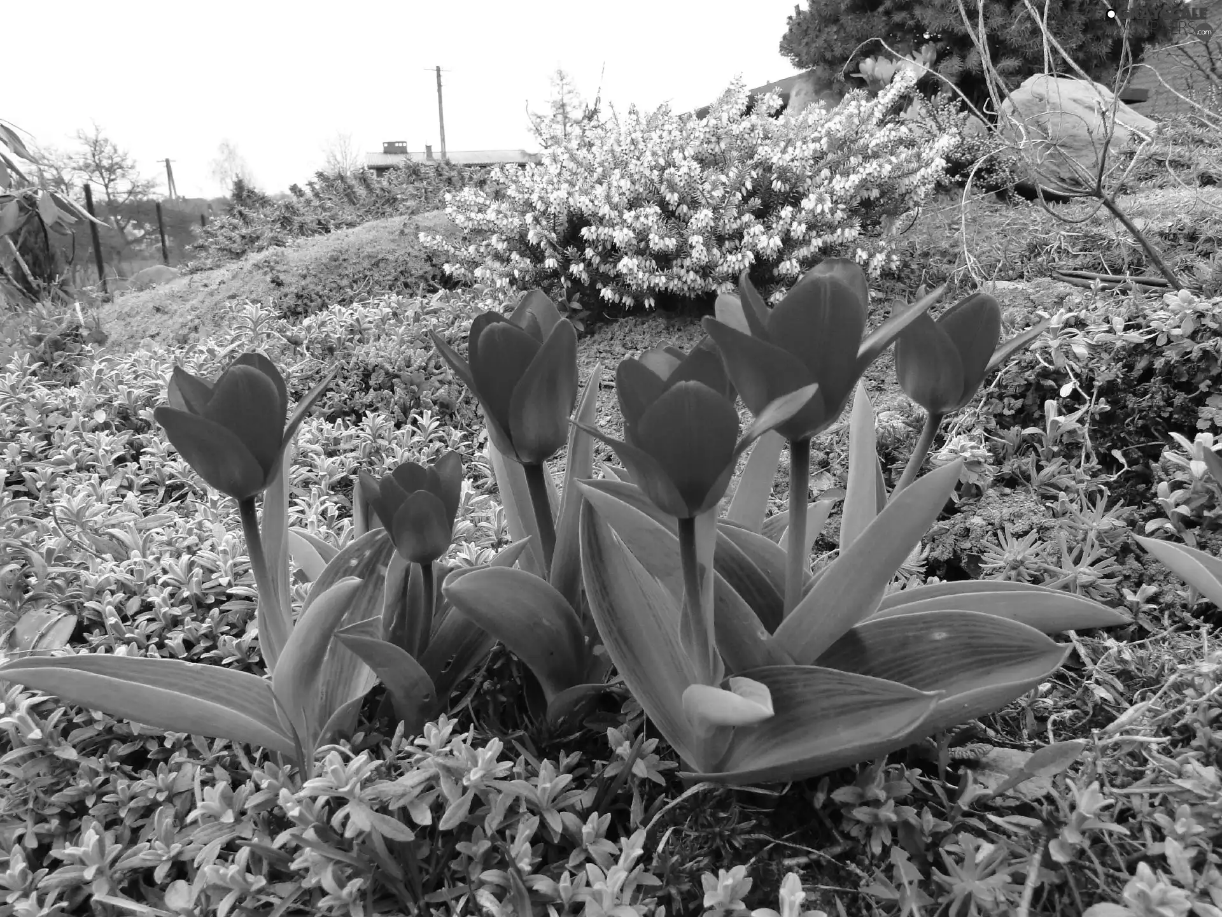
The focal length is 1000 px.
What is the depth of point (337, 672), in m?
0.500
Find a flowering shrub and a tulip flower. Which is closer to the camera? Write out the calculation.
Flowering shrub: at (699, 199), depth ≈ 110.9 cm
Tulip flower: at (807, 361), depth ≈ 43.4 cm
Compare the depths: 43.4 < 110.9
Closer to the camera: tulip flower
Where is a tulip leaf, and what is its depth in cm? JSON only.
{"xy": [637, 630], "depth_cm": 46.8}
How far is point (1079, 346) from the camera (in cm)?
72.4
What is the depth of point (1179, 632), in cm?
58.1
